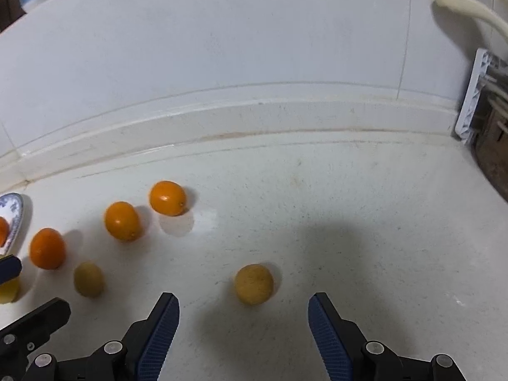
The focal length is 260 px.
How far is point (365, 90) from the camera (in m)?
0.271
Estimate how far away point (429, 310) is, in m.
0.148
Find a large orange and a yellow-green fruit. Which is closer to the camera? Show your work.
Large orange: at (48, 246), depth ≈ 18.0 cm
Yellow-green fruit: at (254, 284), depth ≈ 15.5 cm
Depths: 15.5 < 18.0
Closer: yellow-green fruit
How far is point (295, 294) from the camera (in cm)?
17.1
